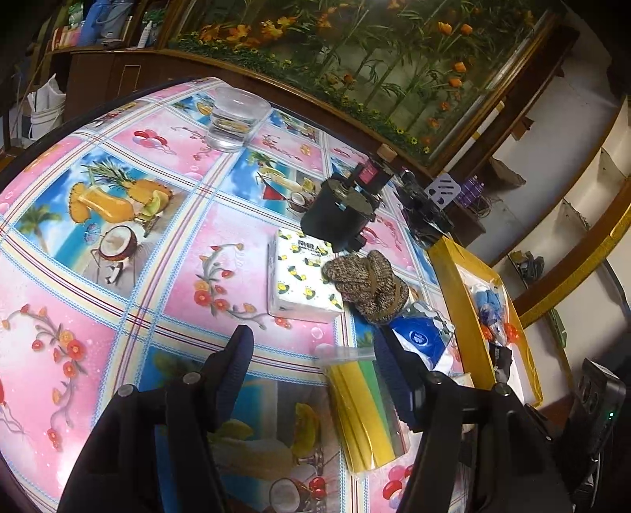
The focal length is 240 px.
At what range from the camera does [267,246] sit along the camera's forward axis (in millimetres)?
215

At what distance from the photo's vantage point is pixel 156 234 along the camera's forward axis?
0.158 metres

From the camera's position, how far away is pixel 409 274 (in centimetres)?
32.0

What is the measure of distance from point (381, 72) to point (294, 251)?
4.503 ft

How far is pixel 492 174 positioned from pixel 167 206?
1.899m

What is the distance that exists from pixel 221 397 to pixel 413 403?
66 millimetres

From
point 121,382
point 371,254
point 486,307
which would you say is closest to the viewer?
point 121,382

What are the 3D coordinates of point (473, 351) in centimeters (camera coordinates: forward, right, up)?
(24.9, 20.5, -11.1)

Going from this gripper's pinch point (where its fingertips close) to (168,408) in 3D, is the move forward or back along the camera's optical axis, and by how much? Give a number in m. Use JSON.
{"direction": "back", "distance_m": 0.074}

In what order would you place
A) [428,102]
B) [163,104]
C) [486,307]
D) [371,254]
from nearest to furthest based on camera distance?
[371,254] → [163,104] → [486,307] → [428,102]

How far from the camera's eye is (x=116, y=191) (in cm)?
15.0

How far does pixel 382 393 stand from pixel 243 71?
1.344 metres

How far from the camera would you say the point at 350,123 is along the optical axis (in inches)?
44.12

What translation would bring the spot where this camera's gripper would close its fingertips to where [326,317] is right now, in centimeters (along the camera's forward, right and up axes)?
(5.2, 1.0, -0.5)

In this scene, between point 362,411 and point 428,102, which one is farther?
point 428,102

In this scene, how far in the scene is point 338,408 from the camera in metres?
0.140

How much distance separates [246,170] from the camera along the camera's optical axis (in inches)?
10.79

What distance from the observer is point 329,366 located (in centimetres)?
15.5

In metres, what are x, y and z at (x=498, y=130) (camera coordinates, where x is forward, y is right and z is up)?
(1.101, 1.263, 0.921)

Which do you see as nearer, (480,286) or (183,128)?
(183,128)

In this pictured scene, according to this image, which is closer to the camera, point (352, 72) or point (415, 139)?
point (352, 72)

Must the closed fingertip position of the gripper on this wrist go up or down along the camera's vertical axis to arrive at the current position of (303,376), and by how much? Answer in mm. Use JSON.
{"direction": "down", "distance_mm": 41}

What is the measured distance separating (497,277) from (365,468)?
20.75 inches

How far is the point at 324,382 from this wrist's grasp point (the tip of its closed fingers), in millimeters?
56

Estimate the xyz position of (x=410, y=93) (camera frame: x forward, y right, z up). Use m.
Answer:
(1.066, 0.559, 1.001)

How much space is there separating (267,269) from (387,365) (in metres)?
0.131

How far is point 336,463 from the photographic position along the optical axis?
0.120m
